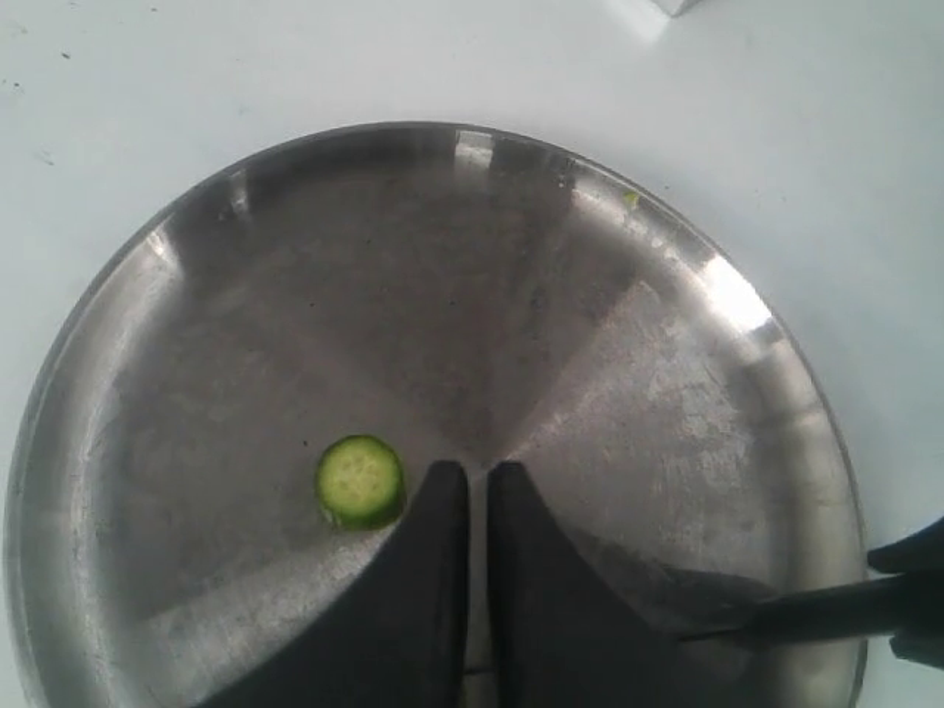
The horizontal offset in the image from the tool tip to the plate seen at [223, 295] is 3 inches left.
Aligning the TCP with the vegetable requires a shift to the left.
